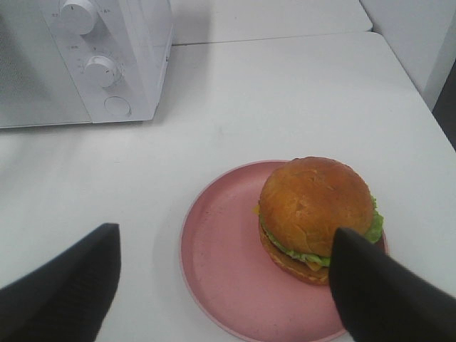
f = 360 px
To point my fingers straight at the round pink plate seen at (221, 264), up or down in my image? down
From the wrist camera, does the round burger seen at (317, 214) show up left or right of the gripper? right
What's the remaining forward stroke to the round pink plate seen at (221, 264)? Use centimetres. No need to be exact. 21 cm
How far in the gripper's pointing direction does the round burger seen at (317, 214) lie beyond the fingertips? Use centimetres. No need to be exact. 17 cm
